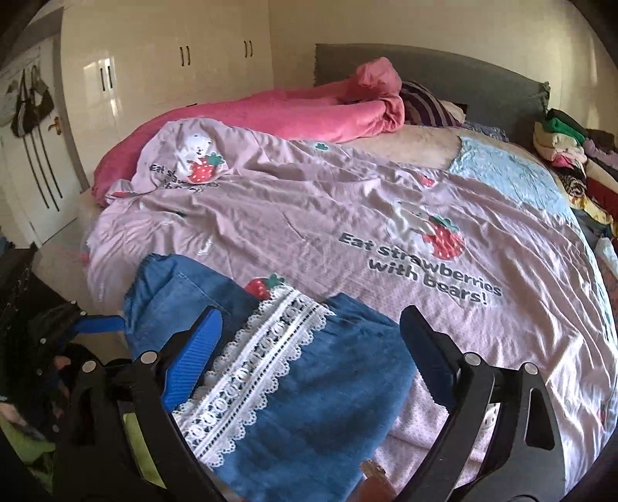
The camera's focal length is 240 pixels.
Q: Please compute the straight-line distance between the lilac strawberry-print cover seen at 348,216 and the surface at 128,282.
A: 398 millimetres
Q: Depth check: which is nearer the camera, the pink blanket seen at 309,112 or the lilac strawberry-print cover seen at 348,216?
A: the lilac strawberry-print cover
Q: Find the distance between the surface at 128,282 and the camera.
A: 317 millimetres
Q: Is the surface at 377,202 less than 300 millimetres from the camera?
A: no
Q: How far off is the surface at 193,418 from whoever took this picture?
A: 156 millimetres
